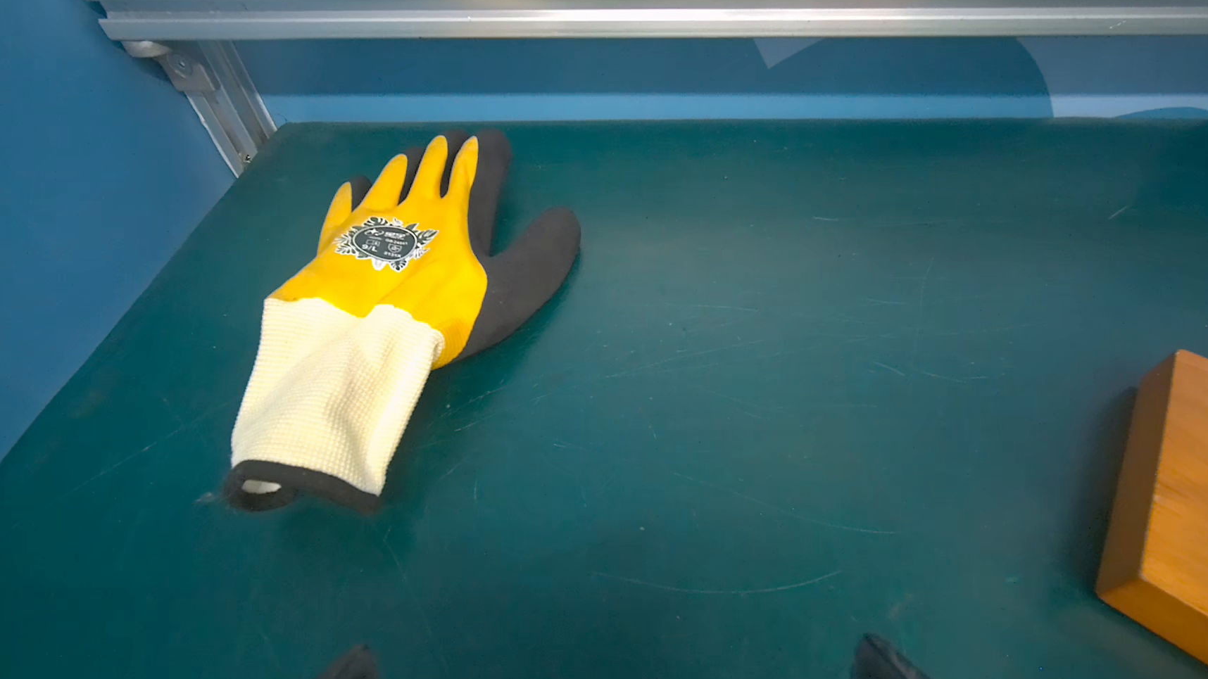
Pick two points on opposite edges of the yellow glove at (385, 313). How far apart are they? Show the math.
Physical size ≈ 20.5 cm
Endpoints: (230, 502), (507, 167)
Apparent size = √((507 - 230)² + (502 - 167)²) = 435 px
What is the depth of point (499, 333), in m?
0.218
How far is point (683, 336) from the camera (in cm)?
23.2
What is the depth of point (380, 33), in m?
0.293
